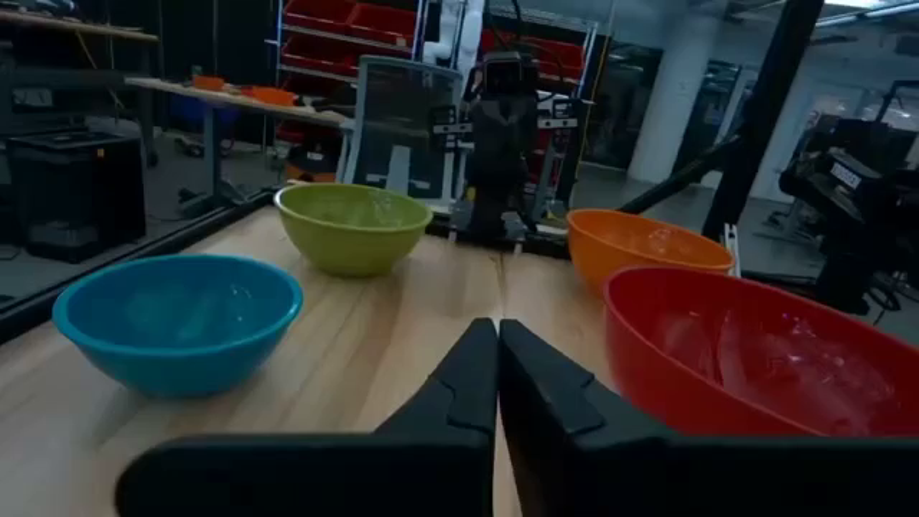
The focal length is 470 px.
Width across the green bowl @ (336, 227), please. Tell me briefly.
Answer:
Best guess: 15.6 centimeters.
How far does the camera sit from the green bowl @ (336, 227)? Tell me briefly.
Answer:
49.4 centimeters from the camera.
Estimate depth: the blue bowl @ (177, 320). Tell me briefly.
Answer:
About 37.4 centimeters from the camera.
